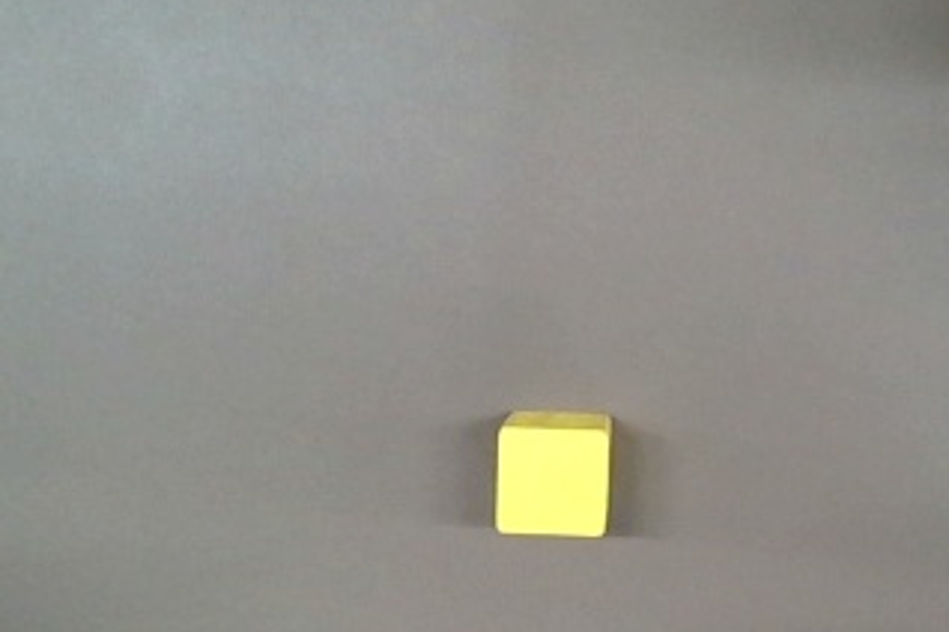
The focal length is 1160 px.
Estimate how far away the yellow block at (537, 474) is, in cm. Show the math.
Actual size ≈ 5.1 cm
Endpoints: (496, 474), (610, 474)
Apparent size = 610 - 496 = 114 px
Distance from the camera = focal length * actual size / apparent size = 1160 * 5.1 / 114 = 51.9 cm
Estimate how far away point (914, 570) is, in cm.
57.3
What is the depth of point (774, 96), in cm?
54.4
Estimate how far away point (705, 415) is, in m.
0.567
